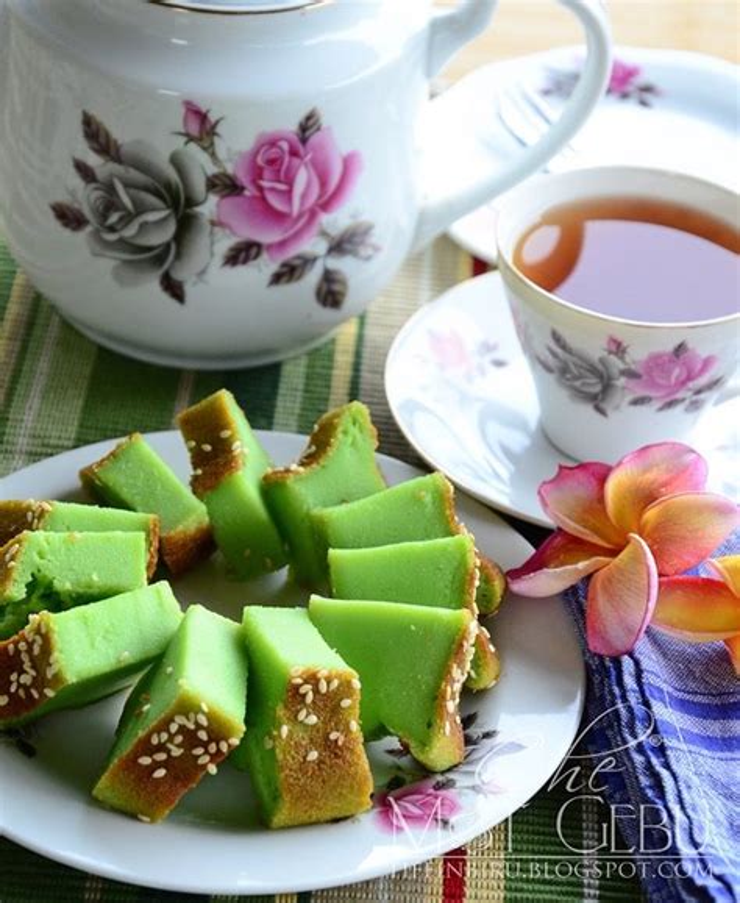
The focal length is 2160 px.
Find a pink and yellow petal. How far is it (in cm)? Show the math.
Location: (622, 600)
Opposite edges: (603, 653), (642, 541)
Span in the image = sqrt((642 - 603)**2 + (653 - 541)**2) = 119 px
True span ~ 2.8 cm
Depth = focal length * true span / span in the image = 2160 * 2.8 / 119 = 50.8 cm
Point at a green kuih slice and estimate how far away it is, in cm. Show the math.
Location: (302, 724)
Opposite edges: (280, 608), (320, 820)
Span in the image = sqrt((320 - 280)**2 + (820 - 608)**2) = 216 px
True span ~ 4.7 cm
Depth = focal length * true span / span in the image = 2160 * 4.7 / 216 = 47.0 cm
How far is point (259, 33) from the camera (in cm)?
54.6
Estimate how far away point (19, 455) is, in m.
0.598
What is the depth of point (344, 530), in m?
0.526
